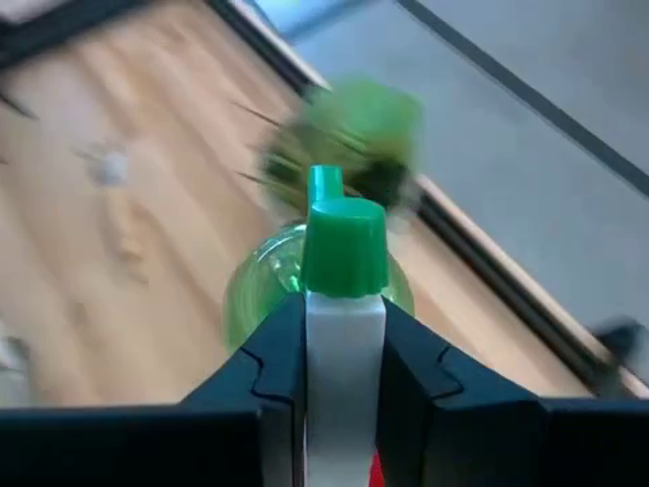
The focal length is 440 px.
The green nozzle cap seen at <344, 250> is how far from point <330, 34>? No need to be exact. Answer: Approx. 190 cm.
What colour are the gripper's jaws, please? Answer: Black or very dark grey.
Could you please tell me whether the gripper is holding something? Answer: Yes, the gripper is holding a white item with a green cap.
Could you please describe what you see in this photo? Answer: A dark gripper at the bottom of the view holds a white item with a green cap above a light wooden surface. Behind it are a round, see-through green object and a blurry green item near the surface's edge. A grey floor with dark lines is visible at the upper right.
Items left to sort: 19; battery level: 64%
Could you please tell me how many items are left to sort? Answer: 19 items
